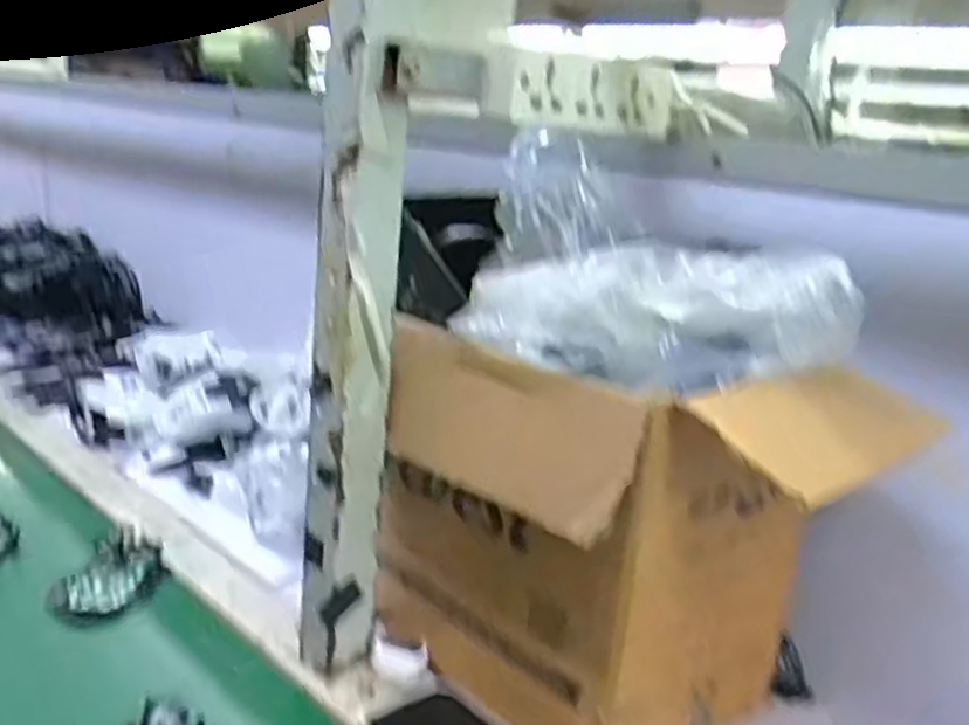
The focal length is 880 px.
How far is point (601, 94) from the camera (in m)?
0.594
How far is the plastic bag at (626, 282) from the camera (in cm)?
51.8
